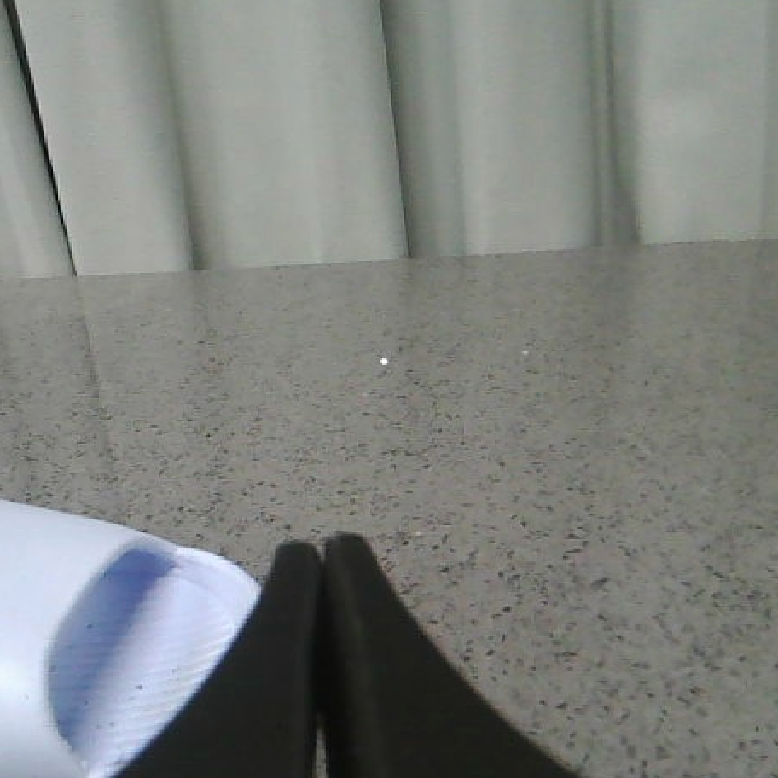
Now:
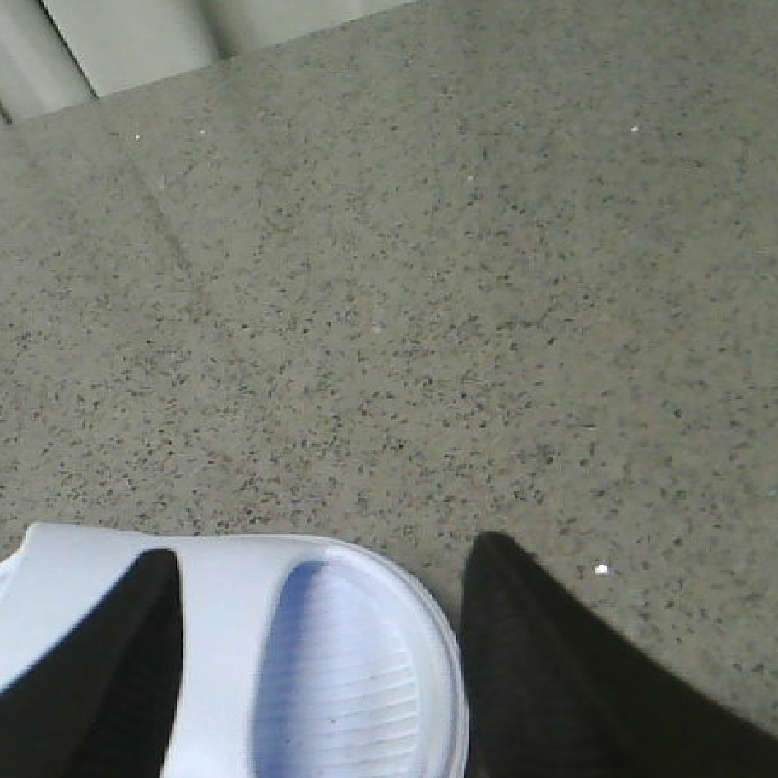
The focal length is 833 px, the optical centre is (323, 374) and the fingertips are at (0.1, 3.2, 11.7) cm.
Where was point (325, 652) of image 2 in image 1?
[150, 638]
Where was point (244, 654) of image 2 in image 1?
[56, 605]
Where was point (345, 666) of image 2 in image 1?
[167, 647]
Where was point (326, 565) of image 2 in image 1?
[174, 567]
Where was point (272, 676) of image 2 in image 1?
[88, 653]
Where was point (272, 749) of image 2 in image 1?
[69, 707]
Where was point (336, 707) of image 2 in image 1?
[148, 677]
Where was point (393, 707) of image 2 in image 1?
[204, 672]
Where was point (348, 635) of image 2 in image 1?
[178, 624]
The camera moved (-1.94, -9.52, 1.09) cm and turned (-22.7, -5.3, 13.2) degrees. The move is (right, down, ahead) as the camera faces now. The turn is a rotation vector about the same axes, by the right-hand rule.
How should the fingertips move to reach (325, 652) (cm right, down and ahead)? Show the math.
Same point in image 1: (150, 638)
Lens distortion: small
Corrected for the turn = (150, 638) rotated by (22.7, 5.3, -13.2) degrees = (260, 323)
Parallax in y = 323 - 652 = -329 px
Pixels from centre = 323 - 374 = -51 px
Depth = (focal length * move down - pixels from centre * move ahead) / parallax = (833 * (-9.52) - (-51) * 1.09) / (-329) = (-7930.16 - (-55.59)) / (-329) = -7874.57 / (-329) = 23.9 cm
Right of the camera = (x - centre x) * depth / focal length = (325 - 323) * 23.9 / 833 = 0.1 cm
Down from the camera = (y - centre y) * depth / focal length = (652 - 374) * 23.9 / 833 = 8.0 cm
Offset = (right, down, depth) - fingertips = (0.1, 8.0, 23.9) - (0.1, 3.2, 11.7) = (0.0, 4.8, 12.2) cm
Between the fingers? no
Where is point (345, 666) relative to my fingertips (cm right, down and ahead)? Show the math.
Same point in image 1: (167, 647)
Lens distortion: small
Corrected for the turn = (167, 647) rotated by (22.7, 5.3, -13.2) degrees = (277, 327)
Parallax in y = 327 - 666 = -339 px
Pixels from centre = 327 - 374 = -47 px
Depth = (focal length * move down - pixels from centre * move ahead) / parallax = (833 * (-9.52) - (-47) * 1.09) / (-339) = (-7930.16 - (-51.23)) / (-339) = -7878.93 / (-339) = 23.2 cm
Right of the camera = (x - centre x) * depth / focal length = (345 - 323) * 23.2 / 833 = 0.6 cm
Down from the camera = (y - centre y) * depth / focal length = (666 - 374) * 23.2 / 833 = 8.1 cm
Offset = (right, down, depth) - fingertips = (0.6, 8.1, 23.2) - (0.1, 3.2, 11.7) = (0.5, 4.9, 11.5) cm
Between the fingers? no
